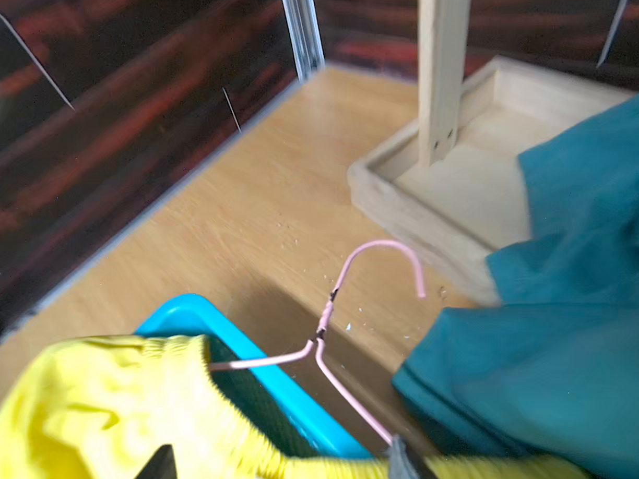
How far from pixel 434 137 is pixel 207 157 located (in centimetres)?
41.8

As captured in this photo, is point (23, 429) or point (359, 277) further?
point (359, 277)

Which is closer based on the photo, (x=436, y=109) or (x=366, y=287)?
(x=366, y=287)

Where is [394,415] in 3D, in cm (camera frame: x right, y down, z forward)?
(6.1, 13.9, 30.0)

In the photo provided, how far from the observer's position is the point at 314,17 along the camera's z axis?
0.67 meters

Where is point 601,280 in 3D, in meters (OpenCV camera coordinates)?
(0.191, 0.028, 0.269)

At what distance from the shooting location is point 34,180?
46.0 centimetres

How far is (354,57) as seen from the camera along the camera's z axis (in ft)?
2.23

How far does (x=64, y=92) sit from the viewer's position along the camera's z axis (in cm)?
45.1

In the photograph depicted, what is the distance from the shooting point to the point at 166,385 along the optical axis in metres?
0.21

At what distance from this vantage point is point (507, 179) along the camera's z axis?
42.0 centimetres

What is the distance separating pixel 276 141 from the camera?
57.6 cm

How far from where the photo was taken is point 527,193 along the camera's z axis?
0.40 metres

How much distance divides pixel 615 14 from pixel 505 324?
359 millimetres

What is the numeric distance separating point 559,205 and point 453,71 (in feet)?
0.52

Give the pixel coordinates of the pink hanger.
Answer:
(324, 324)

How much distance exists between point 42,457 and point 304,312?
0.810 feet

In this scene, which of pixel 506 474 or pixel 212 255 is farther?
pixel 212 255
